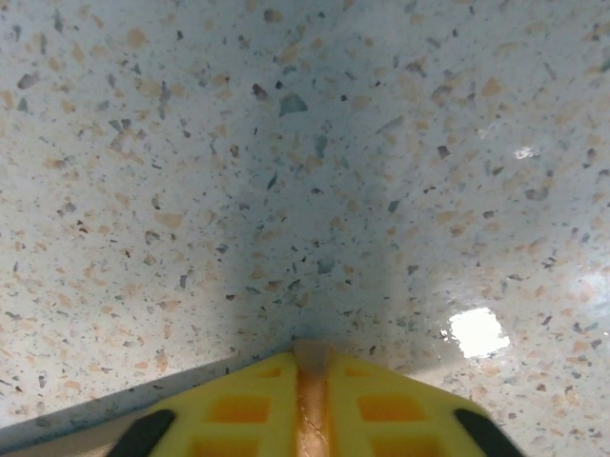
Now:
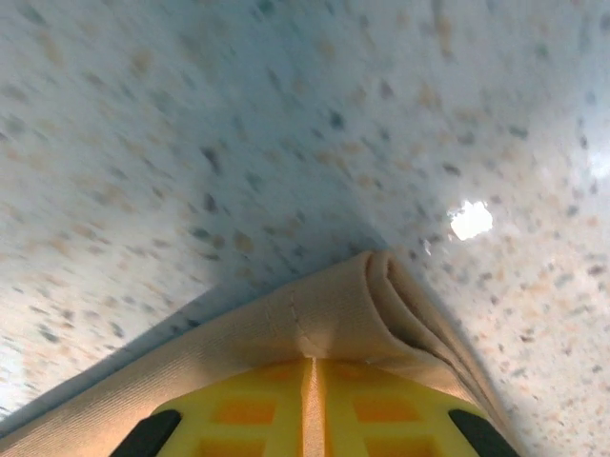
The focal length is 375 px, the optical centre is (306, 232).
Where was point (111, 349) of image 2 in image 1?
out of view
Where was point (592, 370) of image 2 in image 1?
out of view
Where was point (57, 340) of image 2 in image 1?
out of view
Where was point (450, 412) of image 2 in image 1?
on the gripper
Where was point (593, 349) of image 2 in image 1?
out of view
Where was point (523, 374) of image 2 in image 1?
out of view
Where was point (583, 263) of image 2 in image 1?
out of view
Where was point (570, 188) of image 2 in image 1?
out of view
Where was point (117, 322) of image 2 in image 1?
out of view
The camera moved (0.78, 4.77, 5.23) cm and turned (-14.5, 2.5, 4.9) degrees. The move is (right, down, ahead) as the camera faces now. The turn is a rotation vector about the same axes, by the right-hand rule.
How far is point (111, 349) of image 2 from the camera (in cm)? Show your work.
Same point in image 1: out of view, so can't triangulate
Depth ≈ 8.8 cm
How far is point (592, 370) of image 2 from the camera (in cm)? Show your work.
Same point in image 1: out of view, so can't triangulate
Depth ≈ 9.7 cm
